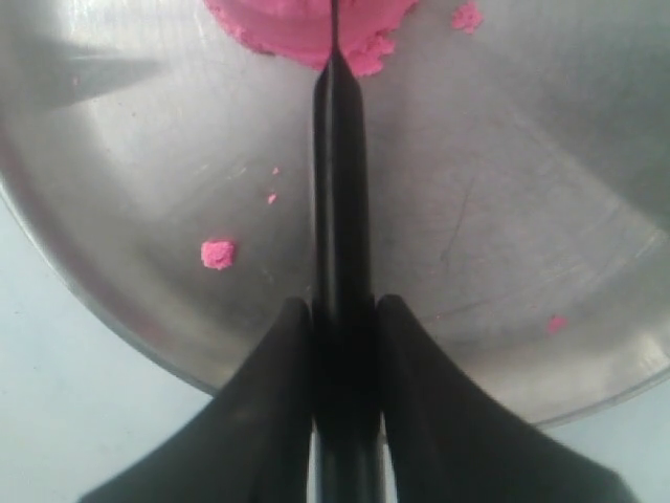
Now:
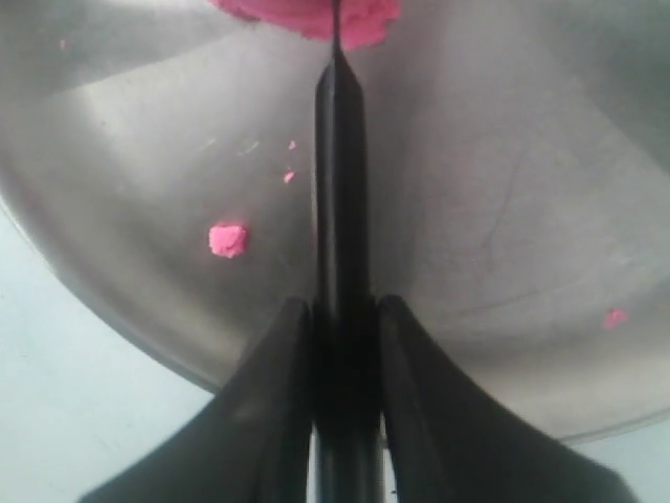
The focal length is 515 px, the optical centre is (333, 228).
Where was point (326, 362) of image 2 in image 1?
on the gripper
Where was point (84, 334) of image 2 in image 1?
[91, 346]
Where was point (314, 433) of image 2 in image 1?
on the gripper
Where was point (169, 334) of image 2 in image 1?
[169, 342]
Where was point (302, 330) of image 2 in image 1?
on the gripper
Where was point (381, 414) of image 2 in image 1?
on the gripper
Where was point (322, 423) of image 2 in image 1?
on the gripper
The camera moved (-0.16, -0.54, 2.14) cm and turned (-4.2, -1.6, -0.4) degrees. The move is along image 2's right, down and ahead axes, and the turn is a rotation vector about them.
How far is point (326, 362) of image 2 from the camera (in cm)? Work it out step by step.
In image 1: it moves with the camera, so can't triangulate
Depth ~ 9.0 cm
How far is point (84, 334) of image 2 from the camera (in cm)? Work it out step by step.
In image 1: (91, 346)
Lens distortion: small
With the camera's turn undone = (91, 346) rotated by (4.2, 1.6, 0.4) degrees = (111, 304)
Disparity in y = 304 - 334 = -30 px
Pixels from centre = 304 - 228 = 76 px
Depth = (focal length * move down - pixels from centre * move ahead) / disparity = (515 * (-0.54) - 76 * 2.14) / (-30) = (-278.1 - 162.64) / (-30) = -440.74 / (-30) = 14.7 cm
